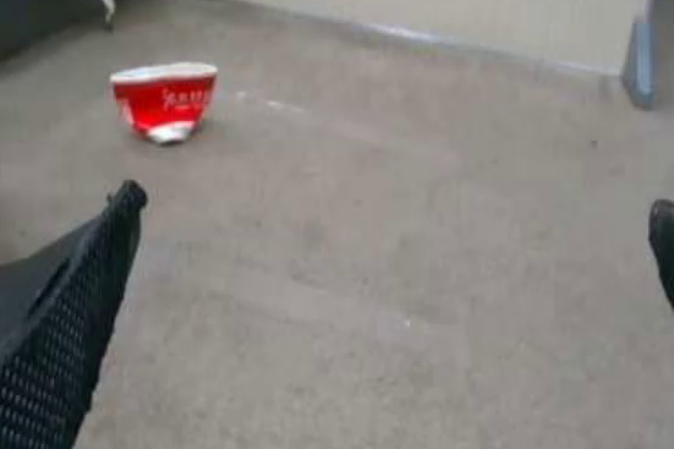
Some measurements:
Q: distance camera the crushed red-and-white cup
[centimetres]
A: approx. 91.7 centimetres
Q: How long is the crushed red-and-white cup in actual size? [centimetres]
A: approx. 13.6 centimetres
